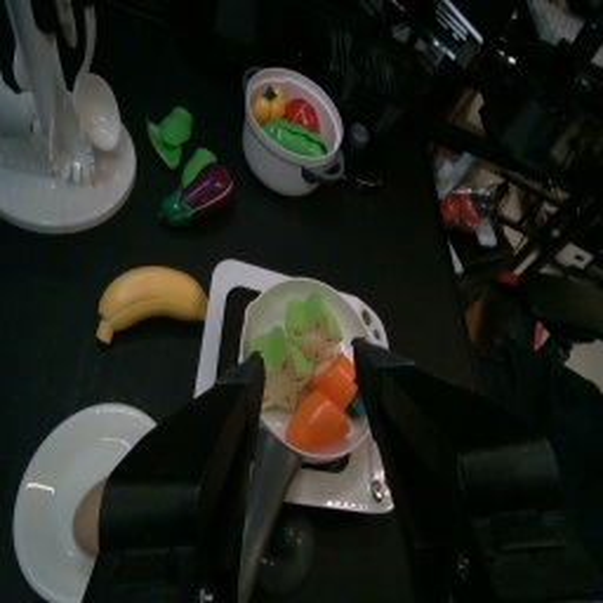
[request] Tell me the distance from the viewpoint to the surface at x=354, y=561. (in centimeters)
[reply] 29.4 cm.
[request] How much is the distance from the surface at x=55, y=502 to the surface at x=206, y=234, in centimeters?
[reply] 20.9 cm.
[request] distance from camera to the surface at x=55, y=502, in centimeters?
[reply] 23.8 cm.
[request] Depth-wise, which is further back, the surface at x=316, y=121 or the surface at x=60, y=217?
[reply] The surface at x=316, y=121.
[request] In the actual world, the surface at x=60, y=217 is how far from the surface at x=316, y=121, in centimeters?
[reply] 27.0 cm.
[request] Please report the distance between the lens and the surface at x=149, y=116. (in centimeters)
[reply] 40.4 cm.
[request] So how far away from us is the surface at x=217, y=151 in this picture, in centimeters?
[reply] 41.6 cm.
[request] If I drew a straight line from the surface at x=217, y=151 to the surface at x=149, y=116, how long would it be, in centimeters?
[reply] 7.8 cm.
